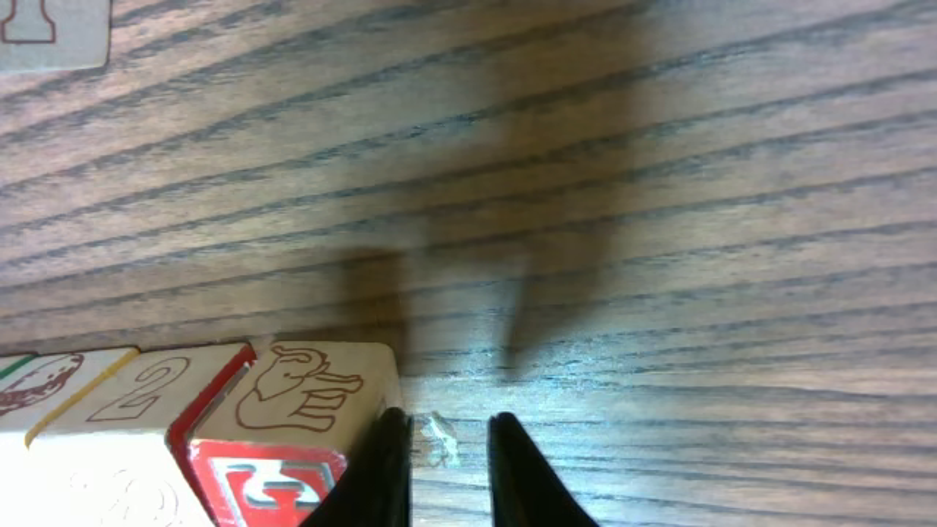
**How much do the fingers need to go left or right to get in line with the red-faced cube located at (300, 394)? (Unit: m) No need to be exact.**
0.03 metres to the left

